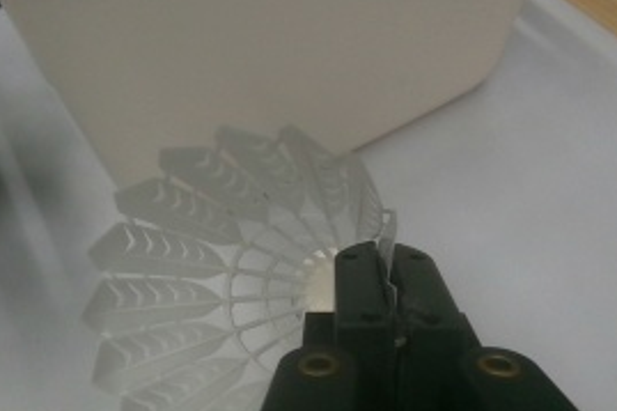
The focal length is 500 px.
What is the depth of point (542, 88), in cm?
32.5
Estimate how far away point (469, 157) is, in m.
0.297
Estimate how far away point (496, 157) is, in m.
0.297
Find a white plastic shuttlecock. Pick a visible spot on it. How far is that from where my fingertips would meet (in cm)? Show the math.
Where the fingertips would meet: at (368, 287), depth: about 11.2 cm
White plastic shuttlecock: at (214, 258), depth: about 16.5 cm
Forward = object depth - fingertip depth = 16.5 - 11.2 = 5.3 cm
Right of the fingertips: about -4.7 cm
Down from the fingertips: about -0.7 cm
Distance = sqrt(forward^2 + right^2 + down^2) = sqrt(5.3^2 + (-4.7)^2 + (-0.7)^2) = 7.1 cm
